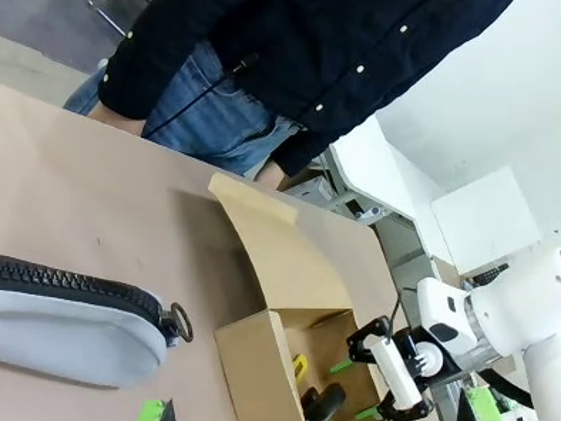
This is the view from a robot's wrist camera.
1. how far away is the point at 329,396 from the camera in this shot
0.678 meters
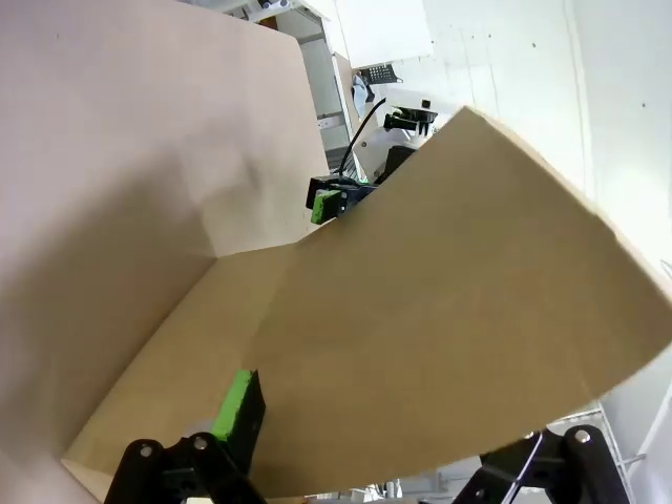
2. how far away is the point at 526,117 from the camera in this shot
2.699 meters
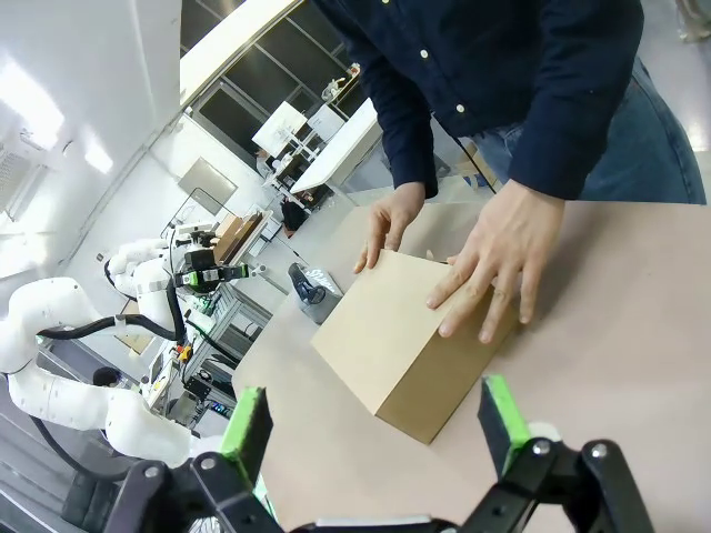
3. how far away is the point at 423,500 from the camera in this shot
0.367 meters
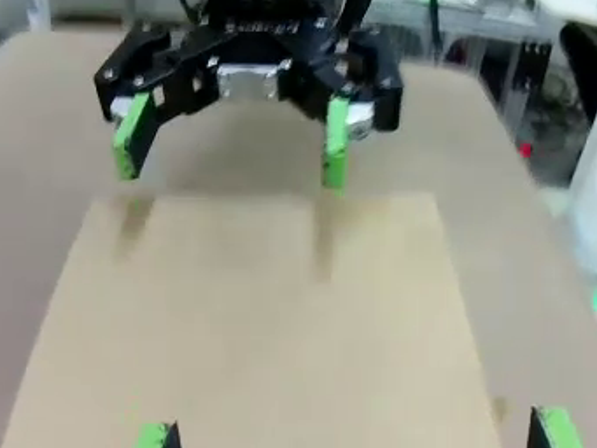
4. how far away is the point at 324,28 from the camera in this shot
0.331 meters
